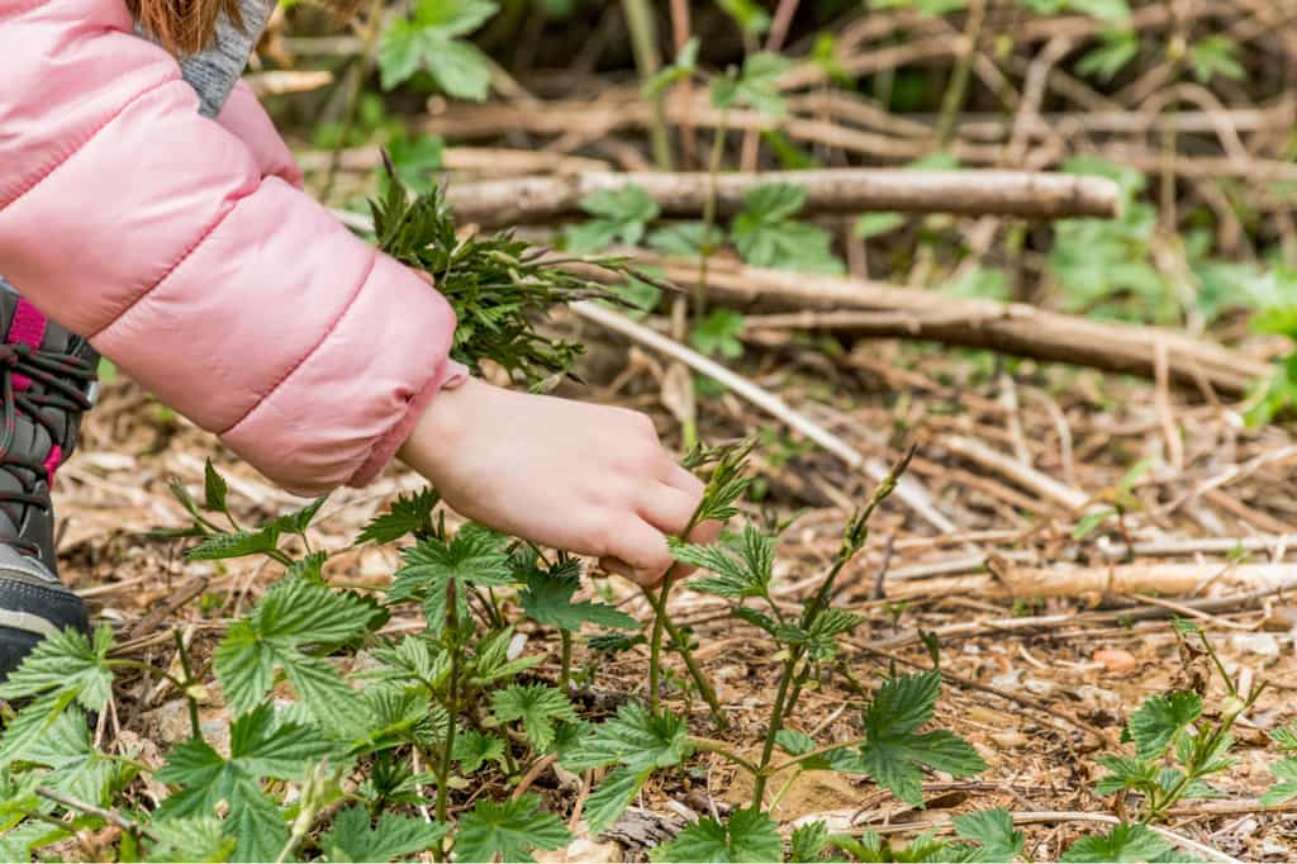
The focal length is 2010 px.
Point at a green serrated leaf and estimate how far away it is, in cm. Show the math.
Location: (243, 778)
Opposite edges: (158, 819), (322, 734)
Span in pixels = sqrt((322 - 158)**2 + (819 - 734)**2) = 185 px
Actual span ~ 7.4 cm
Distance from the camera = focal length * actual span / span in pixels = 2010 * 7.4 / 185 = 80.4 cm
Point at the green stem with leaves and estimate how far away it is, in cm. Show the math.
Location: (815, 611)
Opposite edges: (752, 806), (911, 447)
Span in pixels = sqrt((911 - 752)**2 + (806 - 447)**2) = 393 px
Actual span ~ 17.0 cm
Distance from the camera = focal length * actual span / span in pixels = 2010 * 17.0 / 393 = 86.9 cm
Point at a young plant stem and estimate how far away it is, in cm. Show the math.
Location: (450, 712)
Opposite edges: (442, 860), (452, 580)
Span in pixels = sqrt((452 - 442)**2 + (860 - 580)**2) = 280 px
Actual span ~ 12.2 cm
Distance from the camera = focal length * actual span / span in pixels = 2010 * 12.2 / 280 = 87.6 cm
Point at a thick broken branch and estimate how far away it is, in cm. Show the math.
Location: (815, 184)
Opposite edges: (446, 195), (1116, 190)
Span in pixels = sqrt((1116 - 446)**2 + (195 - 190)**2) = 670 px
Actual span ~ 52.3 cm
Distance from the camera = focal length * actual span / span in pixels = 2010 * 52.3 / 670 = 156.9 cm
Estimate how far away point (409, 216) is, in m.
0.997
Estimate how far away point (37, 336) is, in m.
1.095
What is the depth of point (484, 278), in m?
1.019
